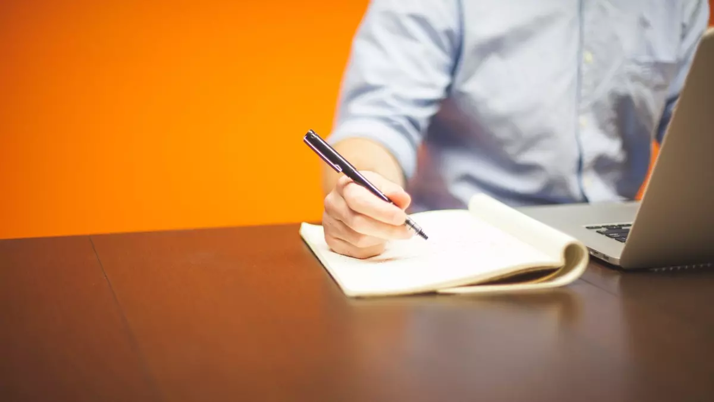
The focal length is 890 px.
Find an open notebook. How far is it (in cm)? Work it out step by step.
Pixel: (460, 255)
Edges: (323, 263), (585, 248)
Size in the image = sqrt((585 - 323)^2 + (263 - 248)^2) = 262 px
True size: about 23.3 cm
Depth = focal length * true size / size in the image = 890 * 23.3 / 262 = 79.1 cm
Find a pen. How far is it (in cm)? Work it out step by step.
Pixel: (351, 173)
Edges: (306, 134), (427, 237)
Size in the image = sqrt((427 - 306)^2 + (237 - 134)^2) = 159 px
True size: about 14.9 cm
Depth = focal length * true size / size in the image = 890 * 14.9 / 159 = 83.4 cm
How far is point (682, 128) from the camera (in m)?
0.711
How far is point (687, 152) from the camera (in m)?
0.721
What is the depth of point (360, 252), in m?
0.814
